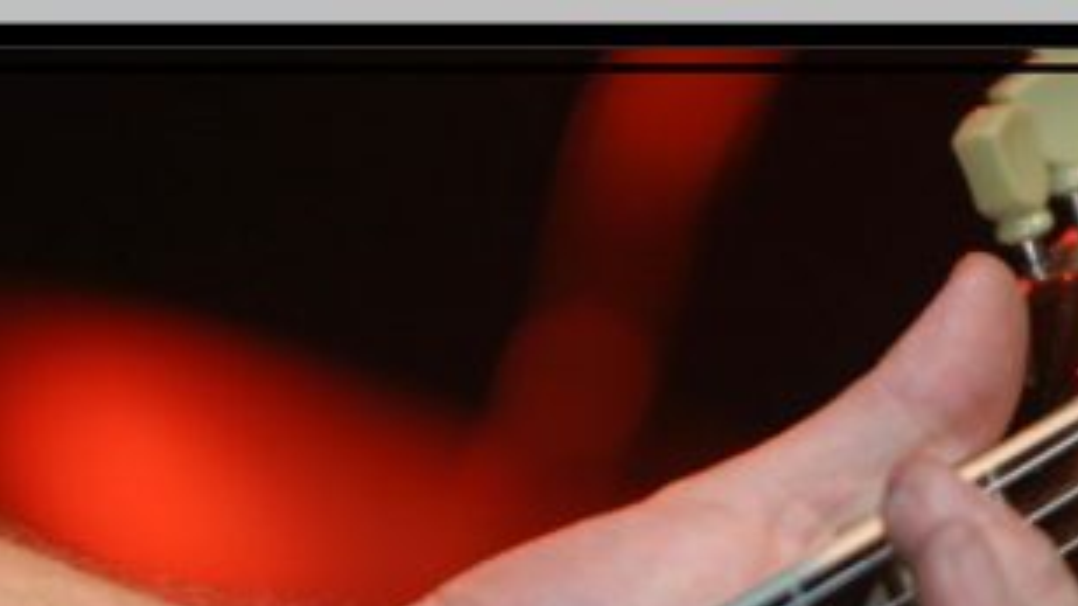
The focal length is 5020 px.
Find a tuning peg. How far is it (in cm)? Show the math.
Position in the image: (1006, 176)
Endpoints: (985, 106), (1037, 274)
Size in the image = sqrt((1037 - 985)^2 + (274 - 106)^2) = 176 px
True size: about 4.5 cm
Depth = focal length * true size / size in the image = 5020 * 4.5 / 176 = 128.4 cm
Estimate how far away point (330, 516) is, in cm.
173.6
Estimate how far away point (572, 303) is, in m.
1.748
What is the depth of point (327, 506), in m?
1.737
